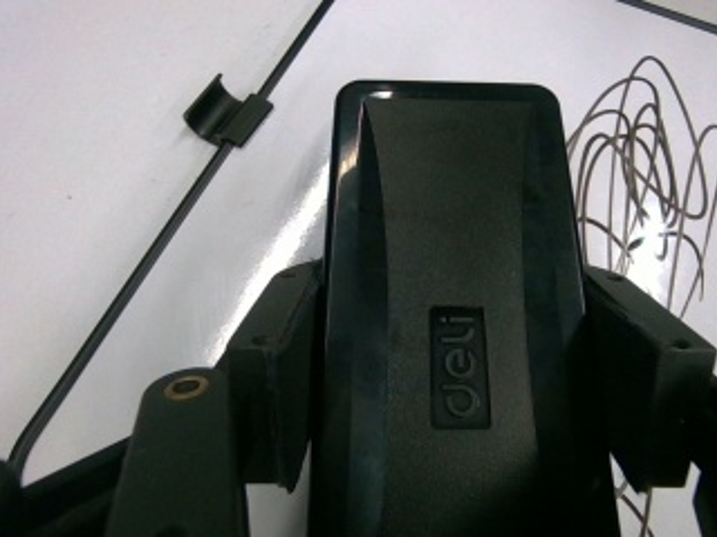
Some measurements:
Relative to the camera, the point at x=72, y=177 sits at a depth of 14.3 centimetres.
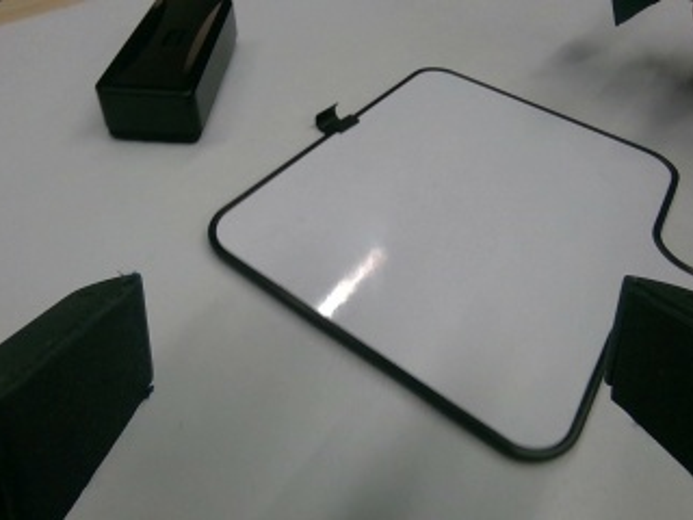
Relative to the camera, the point at x=312, y=479 sits at a depth of 14.3 centimetres.
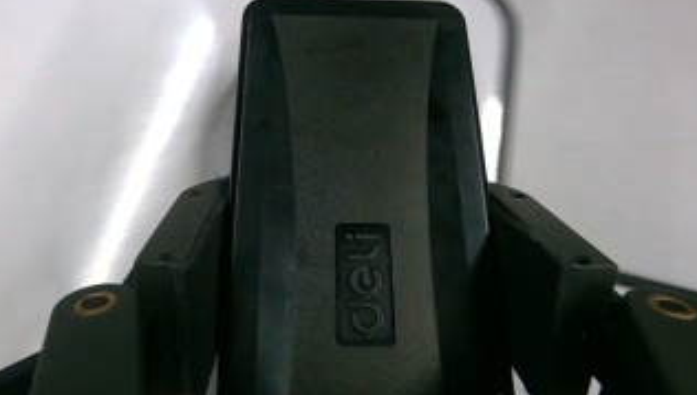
Relative to the camera, the point at x=349, y=193 sits at a depth of 8.3 centimetres.
